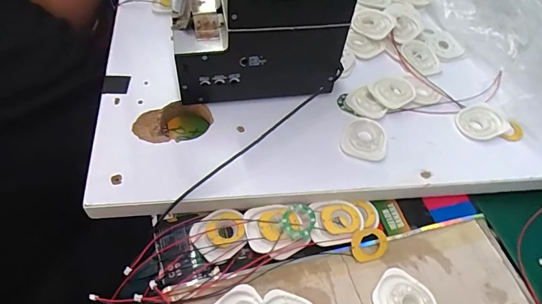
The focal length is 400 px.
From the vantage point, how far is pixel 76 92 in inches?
19.59

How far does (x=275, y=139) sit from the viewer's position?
17.19 inches

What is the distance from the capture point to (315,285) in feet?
1.269

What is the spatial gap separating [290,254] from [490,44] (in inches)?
15.20

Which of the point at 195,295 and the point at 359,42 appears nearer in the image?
the point at 195,295

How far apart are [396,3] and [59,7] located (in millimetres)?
551

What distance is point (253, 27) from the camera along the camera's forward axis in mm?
388

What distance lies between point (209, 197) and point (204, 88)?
0.127 metres

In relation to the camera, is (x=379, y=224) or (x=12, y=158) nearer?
(x=379, y=224)

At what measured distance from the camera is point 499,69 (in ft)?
1.744

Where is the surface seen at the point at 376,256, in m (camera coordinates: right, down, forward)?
(0.108, 0.107, 0.410)

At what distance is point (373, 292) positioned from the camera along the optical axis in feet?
1.262

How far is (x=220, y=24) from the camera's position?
43.2 centimetres

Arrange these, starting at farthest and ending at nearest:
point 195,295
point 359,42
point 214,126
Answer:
point 359,42
point 214,126
point 195,295

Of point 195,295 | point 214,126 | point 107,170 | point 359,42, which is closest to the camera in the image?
point 195,295

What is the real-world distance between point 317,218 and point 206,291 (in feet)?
0.432

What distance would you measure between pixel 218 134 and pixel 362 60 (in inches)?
9.03

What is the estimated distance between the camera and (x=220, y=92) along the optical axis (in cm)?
45.6

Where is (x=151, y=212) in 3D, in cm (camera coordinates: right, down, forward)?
(-12.2, 6.2, 40.1)

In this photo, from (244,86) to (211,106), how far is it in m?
0.050

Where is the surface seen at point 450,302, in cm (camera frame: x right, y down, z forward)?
(17.2, 14.5, 38.8)

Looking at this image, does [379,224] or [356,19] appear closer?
[379,224]

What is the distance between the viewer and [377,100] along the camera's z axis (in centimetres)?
48.8
